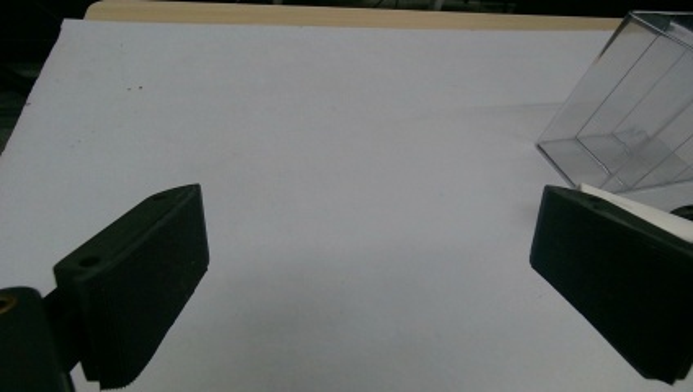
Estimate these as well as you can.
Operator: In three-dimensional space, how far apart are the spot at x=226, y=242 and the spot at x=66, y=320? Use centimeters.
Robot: Roughly 13.1 centimeters
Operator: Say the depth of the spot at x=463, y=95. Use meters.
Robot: Roughly 0.315 meters
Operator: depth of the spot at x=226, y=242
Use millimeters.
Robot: Roughly 185 millimeters
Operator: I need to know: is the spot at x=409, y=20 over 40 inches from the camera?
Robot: No
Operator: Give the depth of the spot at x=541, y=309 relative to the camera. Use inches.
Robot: Roughly 7.4 inches
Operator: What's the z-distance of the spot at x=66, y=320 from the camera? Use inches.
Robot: Roughly 2.2 inches
